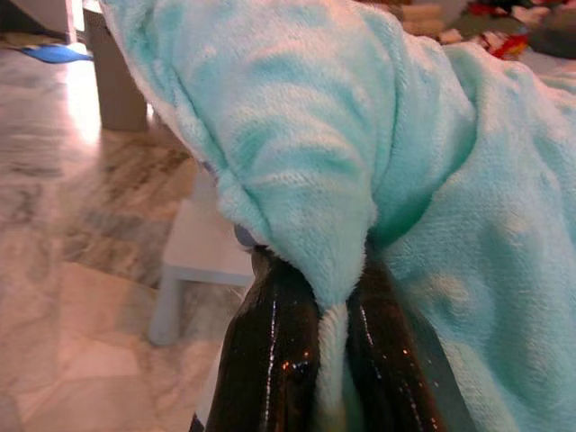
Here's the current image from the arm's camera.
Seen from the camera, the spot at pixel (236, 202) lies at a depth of 72 millimeters.
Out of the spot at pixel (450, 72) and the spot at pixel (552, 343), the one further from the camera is the spot at pixel (450, 72).
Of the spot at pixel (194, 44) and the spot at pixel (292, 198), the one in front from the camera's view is the spot at pixel (292, 198).
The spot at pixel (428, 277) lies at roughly 90 millimeters from the camera.
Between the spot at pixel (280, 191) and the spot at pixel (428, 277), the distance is 47 millimeters.
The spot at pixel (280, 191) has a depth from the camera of 67 millimeters.
